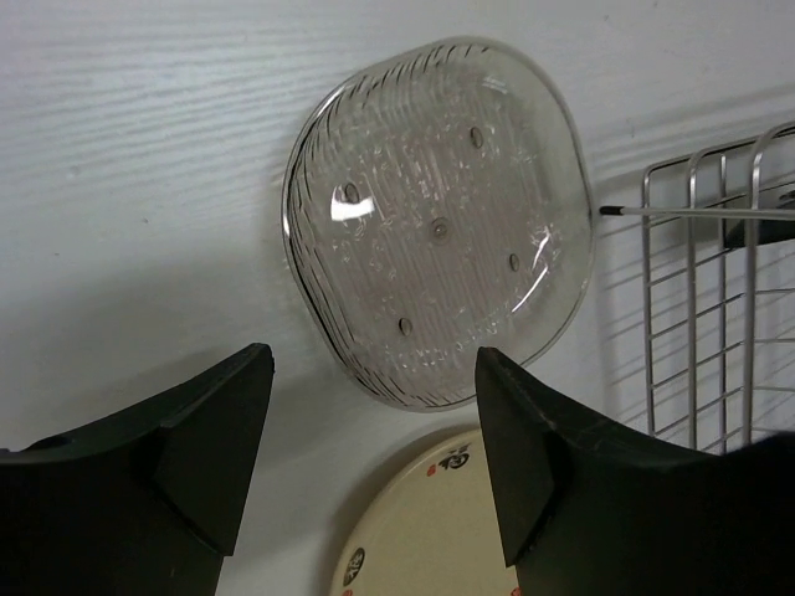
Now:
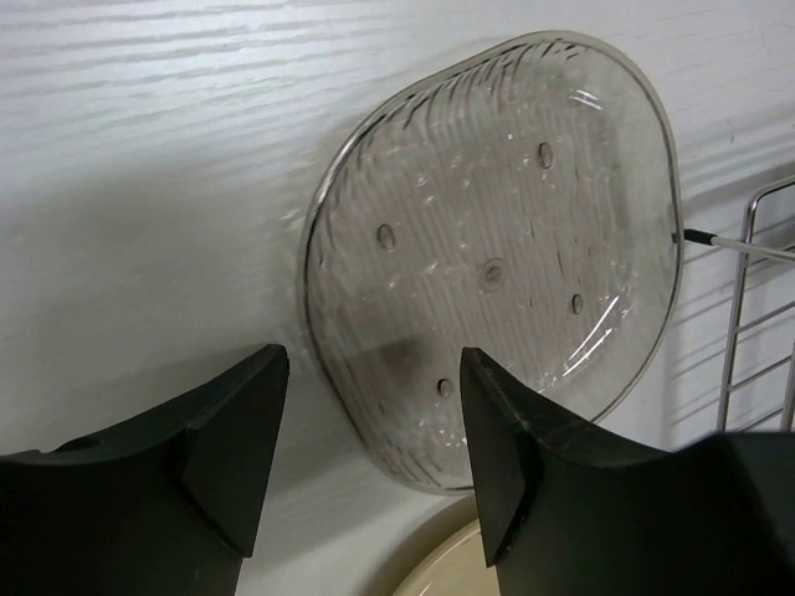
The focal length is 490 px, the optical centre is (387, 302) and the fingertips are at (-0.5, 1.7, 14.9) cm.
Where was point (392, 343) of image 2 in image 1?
[360, 282]
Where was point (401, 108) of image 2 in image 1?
[358, 88]
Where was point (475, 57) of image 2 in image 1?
[411, 52]
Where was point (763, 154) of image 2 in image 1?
[660, 149]
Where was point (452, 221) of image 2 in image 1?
[405, 185]
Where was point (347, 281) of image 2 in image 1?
[321, 226]
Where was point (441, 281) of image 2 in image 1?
[398, 233]
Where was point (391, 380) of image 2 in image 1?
[361, 314]
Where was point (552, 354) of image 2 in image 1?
[496, 304]
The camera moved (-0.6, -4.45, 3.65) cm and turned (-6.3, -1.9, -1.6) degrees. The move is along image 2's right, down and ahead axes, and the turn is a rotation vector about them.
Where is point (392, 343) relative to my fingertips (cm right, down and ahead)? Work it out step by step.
Match in image 1: (360, 282)
Lens distortion: small
With the camera's turn undone = (360, 282) rotated by (6.3, 1.9, 1.6) degrees = (377, 227)
Parallax in y = 227 − 343 = -116 px
Pixels from centre = 227 − 302 = -75 px
Depth = (focal length × move down − pixels from centre × move ahead) / parallax = (490 × (-4.45) − (-75) × 3.65) / (-116) = (-2180.5 − (-273.75)) / (-116) = -1906.75 / (-116) = 16.4 cm
Right of the camera = (x − centre x) × depth / focal length = (392 − 387) × 16.4 / 490 = 0.2 cm
Down from the camera = (y − centre y) × depth / focal length = (343 − 302) × 16.4 / 490 = 1.4 cm
From the fingertips = (right, down, depth) − fingertips = (0.2, 1.4, 16.4) − (-0.5, 1.7, 14.9) = (0.7, -0.3, 1.5) cm
Would closing now pinch that exact spot? maybe
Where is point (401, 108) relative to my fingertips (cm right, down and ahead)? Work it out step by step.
Match in image 1: (358, 88)
Lens distortion: small
With the camera's turn undone = (358, 88) rotated by (6.3, 1.9, 1.6) degrees = (380, 20)
Parallax in y = 20 − 108 = -88 px
Pixels from centre = 20 − 302 = -282 px
Depth = (focal length × move down − pixels from centre × move ahead) / parallax = (490 × (-4.45) − (-282) × 3.65) / (-88) = (-2180.5 − (-1029.3)) / (-88) = -1151.2 / (-88) = 13.1 cm
Right of the camera = (x − centre x) × depth / focal length = (401 − 387) × 13.1 / 490 = 0.4 cm
Down from the camera = (y − centre y) × depth / focal length = (108 − 302) × 13.1 / 490 = -5.2 cm
From the fingertips = (right, down, depth) − fingertips = (0.4, -5.2, 13.1) − (-0.5, 1.7, 14.9) = (0.9, -6.9, -1.8) cm
Would closing now pinch that exact spot? no
